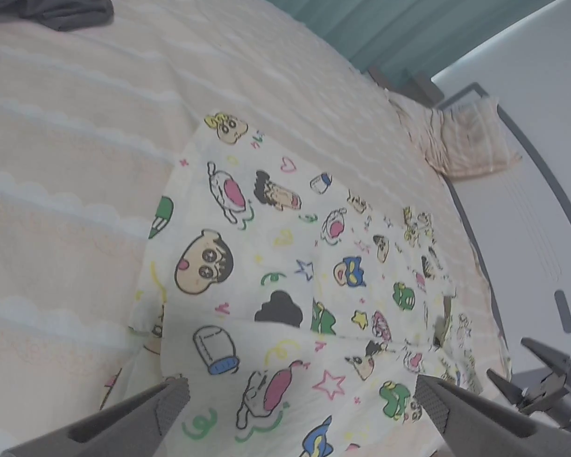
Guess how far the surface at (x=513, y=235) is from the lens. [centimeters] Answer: Close to 73.0cm.
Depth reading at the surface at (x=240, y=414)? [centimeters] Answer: Close to 11.9cm.
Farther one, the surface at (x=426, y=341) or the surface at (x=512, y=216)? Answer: The surface at (x=512, y=216), by depth.
